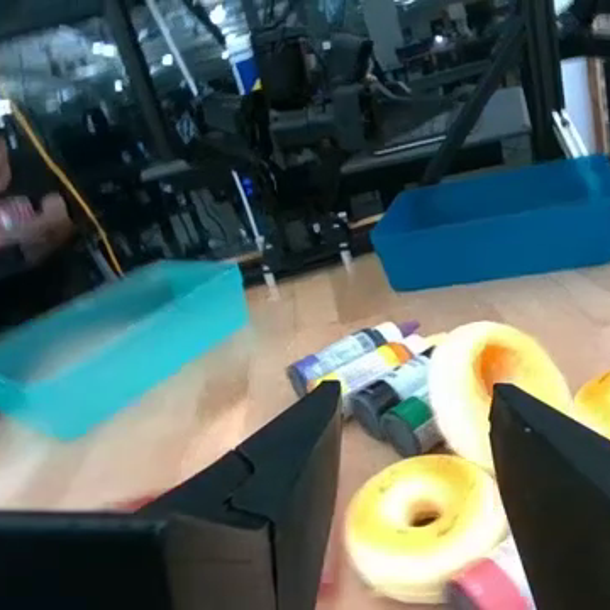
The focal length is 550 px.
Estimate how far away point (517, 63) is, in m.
0.713
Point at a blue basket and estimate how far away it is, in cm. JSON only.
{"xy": [510, 222], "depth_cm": 53.3}
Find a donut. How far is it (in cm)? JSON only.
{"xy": [422, 497], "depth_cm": 29.4}
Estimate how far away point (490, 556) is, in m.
0.242
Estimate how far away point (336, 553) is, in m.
0.303
